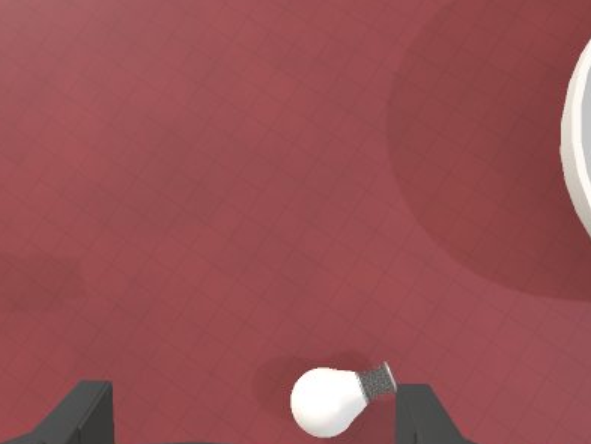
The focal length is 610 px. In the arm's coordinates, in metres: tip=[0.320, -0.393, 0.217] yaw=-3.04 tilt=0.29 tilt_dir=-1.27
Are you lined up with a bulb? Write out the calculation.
Bulb: at (336, 398)
Spot straight below the gripper: (293, 346)
Error right in the image: about 0.018 m
Error up in the image: about -0.016 m
Image right, in the arm's axes = (cos(yaw), sin(yaw)) = (cos(-3.04), sin(-3.04)) = (-0.995, -0.101)
Image up, in the arm's axes = (-sin(yaw), cos(yaw)) = (0.101, -0.995)
Move = error right * image right + error up * image up = 0.018 * (-0.995, -0.101) + (-0.016) * (0.101, -0.995) = (-0.020, 0.014) m
Goal = tip + move = (0.320, -0.393) + (-0.020, 0.014) = (0.300, -0.379) m
Length of the move = sqrt((-0.020)^2 + 0.014^2) = 0.024 m
Lined up (within 0.02 m)? 0.024 >= 0.02, so no
